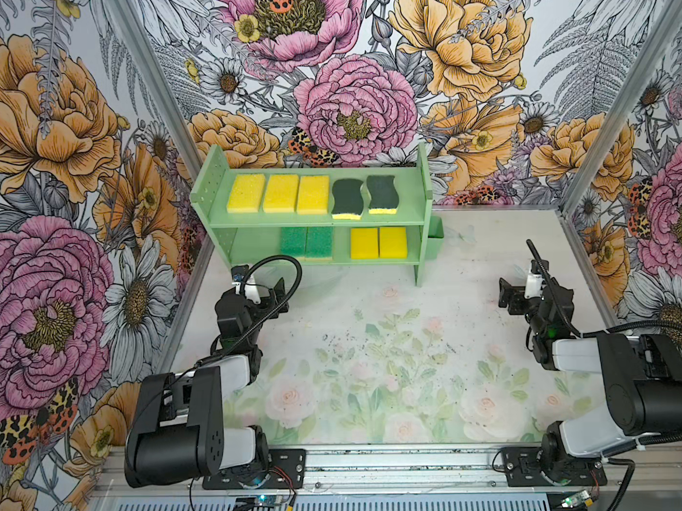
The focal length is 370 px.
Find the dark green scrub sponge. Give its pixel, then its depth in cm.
(384, 200), 84.6 cm
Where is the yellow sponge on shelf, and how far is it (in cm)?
(393, 240), 96.2 cm
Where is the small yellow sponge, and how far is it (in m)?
(364, 240), 0.960 m
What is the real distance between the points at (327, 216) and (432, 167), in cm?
47.8
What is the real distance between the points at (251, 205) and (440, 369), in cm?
59.6
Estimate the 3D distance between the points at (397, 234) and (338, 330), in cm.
29.3
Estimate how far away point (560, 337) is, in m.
0.76
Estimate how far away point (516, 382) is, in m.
0.87
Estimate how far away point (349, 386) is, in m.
0.86
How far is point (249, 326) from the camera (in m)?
0.73
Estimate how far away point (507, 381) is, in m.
0.88
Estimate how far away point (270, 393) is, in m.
0.85
